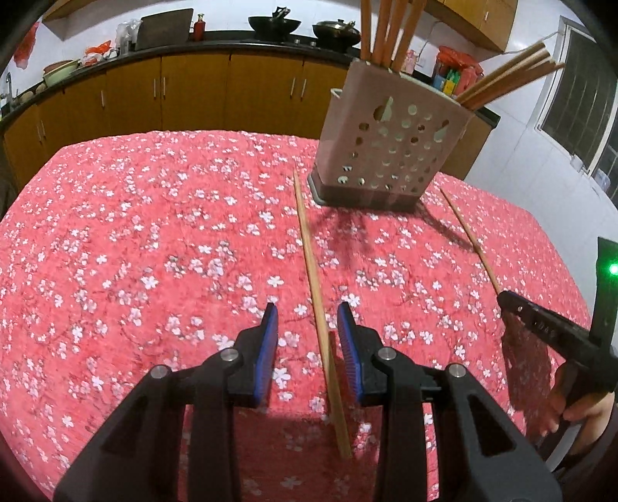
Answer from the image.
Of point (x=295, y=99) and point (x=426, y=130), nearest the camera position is point (x=426, y=130).
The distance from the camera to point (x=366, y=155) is nineteen centimetres.
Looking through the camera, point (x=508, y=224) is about thirty-five centimetres away.
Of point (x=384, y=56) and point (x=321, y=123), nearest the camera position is point (x=384, y=56).
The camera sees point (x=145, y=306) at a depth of thirteen centimetres.
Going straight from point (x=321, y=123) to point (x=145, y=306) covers one hundred thirty-six centimetres.
